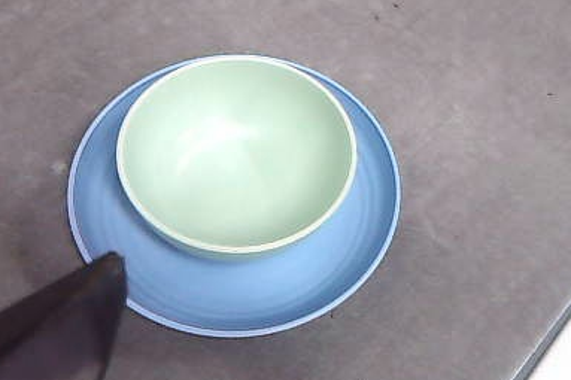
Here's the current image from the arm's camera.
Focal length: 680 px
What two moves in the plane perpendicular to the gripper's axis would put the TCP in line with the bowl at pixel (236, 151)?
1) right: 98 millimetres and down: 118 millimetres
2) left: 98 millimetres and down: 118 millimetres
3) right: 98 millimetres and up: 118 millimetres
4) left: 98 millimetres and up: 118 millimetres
2)
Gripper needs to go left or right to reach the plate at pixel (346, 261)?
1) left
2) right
1)
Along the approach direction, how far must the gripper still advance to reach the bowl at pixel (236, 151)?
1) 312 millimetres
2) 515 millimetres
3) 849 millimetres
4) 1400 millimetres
1)
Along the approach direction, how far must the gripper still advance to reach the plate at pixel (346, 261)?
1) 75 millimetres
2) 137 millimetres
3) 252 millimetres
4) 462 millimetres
3)
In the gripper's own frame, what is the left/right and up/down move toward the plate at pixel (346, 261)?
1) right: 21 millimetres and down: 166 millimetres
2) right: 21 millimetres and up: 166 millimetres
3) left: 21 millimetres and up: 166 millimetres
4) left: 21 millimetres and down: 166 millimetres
4)
